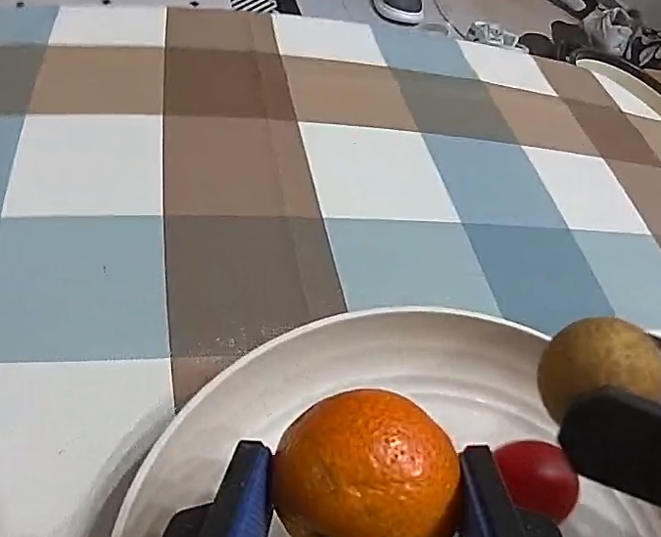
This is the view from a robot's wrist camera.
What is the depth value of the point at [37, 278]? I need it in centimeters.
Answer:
roughly 19.6 cm
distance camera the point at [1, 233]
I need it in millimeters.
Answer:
roughly 204 mm
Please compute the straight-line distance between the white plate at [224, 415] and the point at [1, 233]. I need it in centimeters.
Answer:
roughly 11.9 cm
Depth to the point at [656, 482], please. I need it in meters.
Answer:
roughly 0.095 m
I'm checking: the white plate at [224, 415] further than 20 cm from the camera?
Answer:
no
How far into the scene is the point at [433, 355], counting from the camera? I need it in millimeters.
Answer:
roughly 192 mm
